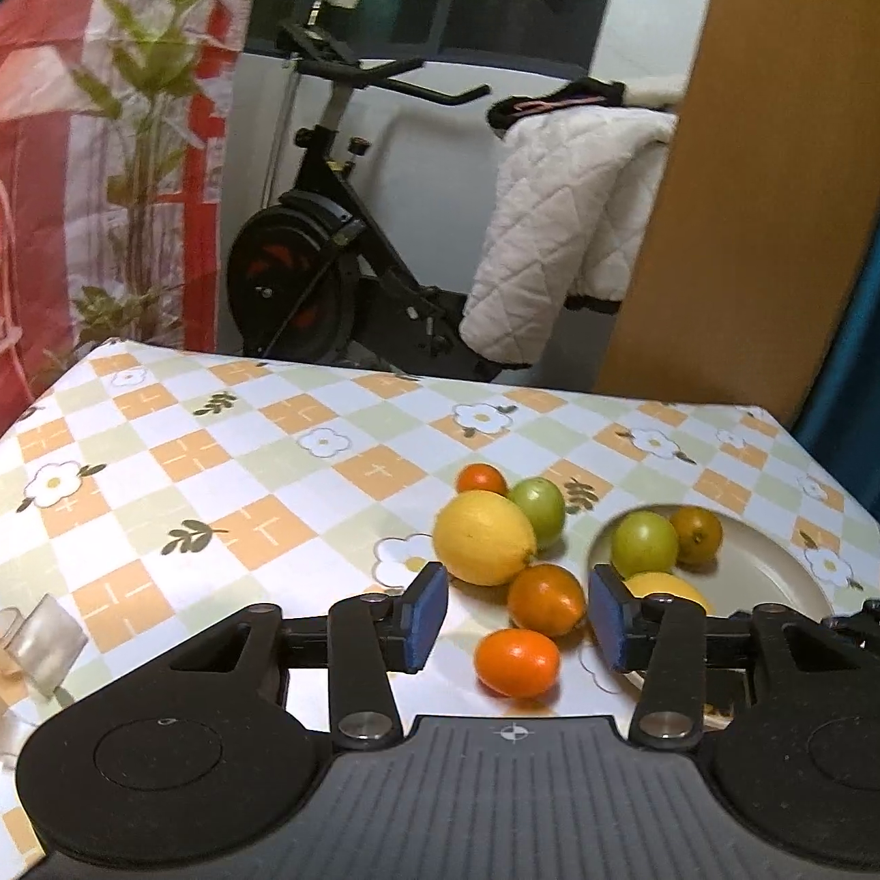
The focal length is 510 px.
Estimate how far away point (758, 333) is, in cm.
65.9
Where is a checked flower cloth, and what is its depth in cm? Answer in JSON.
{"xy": [255, 471], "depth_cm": 34.9}
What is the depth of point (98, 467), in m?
0.30
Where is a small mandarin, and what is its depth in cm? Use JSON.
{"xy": [518, 662], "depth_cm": 23.9}
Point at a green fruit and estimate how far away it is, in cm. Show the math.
Location: (539, 510)
Edge pixels: (525, 479), (560, 536)
Size in pixels = sqrt((560 - 525)^2 + (536 - 479)^2) = 67 px
Real size ≈ 4.4 cm
Distance from the camera = focal length * real size / size in pixels = 510 * 4.4 / 67 = 33.5 cm
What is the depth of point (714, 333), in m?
0.68
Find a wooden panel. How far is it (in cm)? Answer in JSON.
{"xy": [767, 198], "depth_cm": 56.4}
